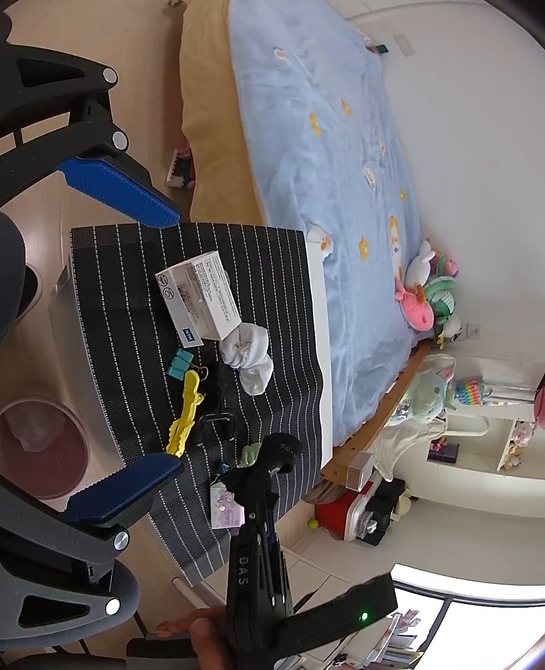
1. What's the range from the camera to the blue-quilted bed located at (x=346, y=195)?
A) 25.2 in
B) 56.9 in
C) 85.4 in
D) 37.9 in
A)
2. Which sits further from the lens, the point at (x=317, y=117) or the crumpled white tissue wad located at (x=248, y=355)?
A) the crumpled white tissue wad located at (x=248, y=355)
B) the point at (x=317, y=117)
B)
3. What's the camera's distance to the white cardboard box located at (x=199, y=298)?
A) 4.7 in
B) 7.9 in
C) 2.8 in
B)
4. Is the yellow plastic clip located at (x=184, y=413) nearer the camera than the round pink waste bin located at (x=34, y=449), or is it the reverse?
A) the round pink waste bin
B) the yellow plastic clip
B)
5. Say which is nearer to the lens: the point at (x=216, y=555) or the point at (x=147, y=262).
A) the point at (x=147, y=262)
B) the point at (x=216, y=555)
A)
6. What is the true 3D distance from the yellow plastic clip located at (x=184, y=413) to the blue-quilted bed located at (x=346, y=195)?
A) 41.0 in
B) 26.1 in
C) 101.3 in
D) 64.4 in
B)
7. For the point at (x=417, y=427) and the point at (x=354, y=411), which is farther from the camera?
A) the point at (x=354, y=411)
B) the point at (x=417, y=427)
B)
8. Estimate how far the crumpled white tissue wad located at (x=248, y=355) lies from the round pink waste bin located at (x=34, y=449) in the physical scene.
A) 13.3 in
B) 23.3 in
B)
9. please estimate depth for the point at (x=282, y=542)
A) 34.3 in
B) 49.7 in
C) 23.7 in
B)
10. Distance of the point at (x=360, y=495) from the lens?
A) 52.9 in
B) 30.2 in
A)
